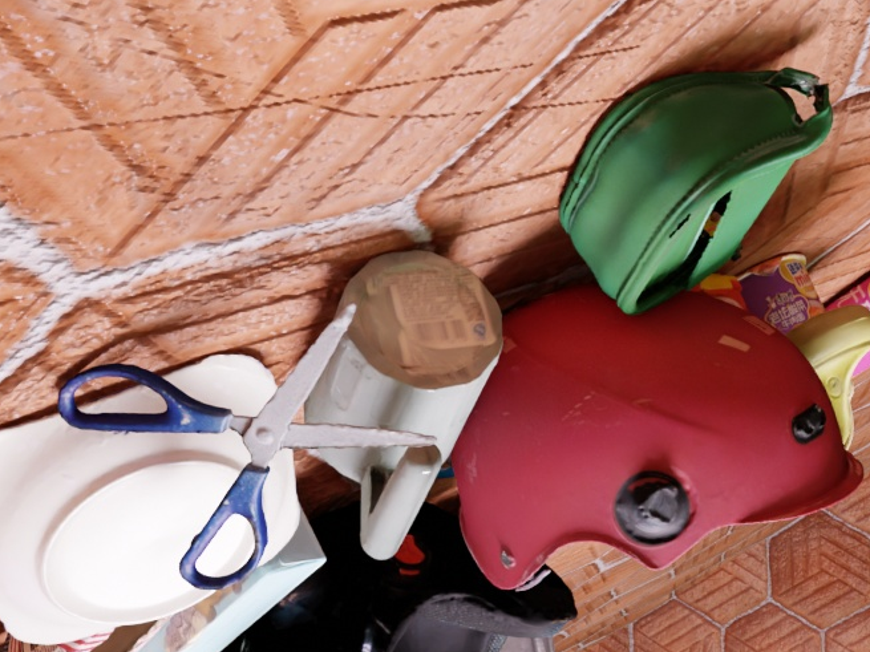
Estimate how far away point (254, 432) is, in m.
0.535
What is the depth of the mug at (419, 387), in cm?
60.6
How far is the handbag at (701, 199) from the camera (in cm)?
62.1
